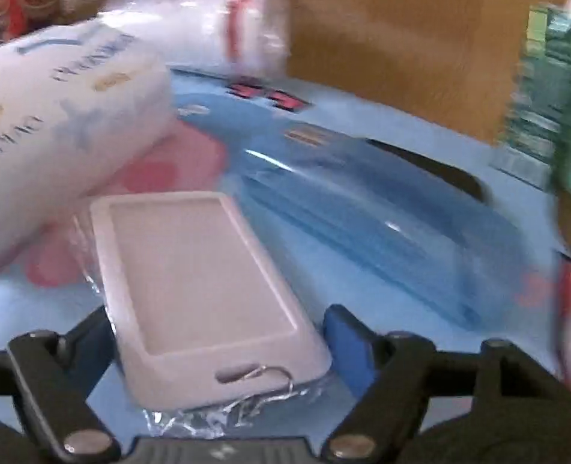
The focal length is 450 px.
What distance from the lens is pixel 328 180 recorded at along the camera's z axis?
222mm

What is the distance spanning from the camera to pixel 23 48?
0.198 metres

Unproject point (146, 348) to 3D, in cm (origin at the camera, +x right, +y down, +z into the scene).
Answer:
(-4.0, 3.5, 12.3)

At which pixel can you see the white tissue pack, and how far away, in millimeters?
(21, 134), 180 millimeters

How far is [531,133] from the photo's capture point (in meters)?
0.275

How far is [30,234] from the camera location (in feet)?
0.642

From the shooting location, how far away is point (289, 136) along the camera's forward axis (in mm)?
239

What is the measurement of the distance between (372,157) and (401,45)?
204 millimetres

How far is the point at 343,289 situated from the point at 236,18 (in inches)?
9.33

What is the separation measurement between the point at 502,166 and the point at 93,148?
0.883ft

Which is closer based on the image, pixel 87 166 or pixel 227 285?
pixel 227 285

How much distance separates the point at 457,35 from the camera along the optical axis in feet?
1.106

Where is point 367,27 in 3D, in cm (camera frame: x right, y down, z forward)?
(8.0, -18.5, 37.7)

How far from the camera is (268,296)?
0.486ft

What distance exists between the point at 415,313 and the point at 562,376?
73 mm

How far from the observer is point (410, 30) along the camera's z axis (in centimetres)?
35.8

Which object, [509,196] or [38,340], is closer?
[38,340]

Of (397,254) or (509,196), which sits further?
(509,196)
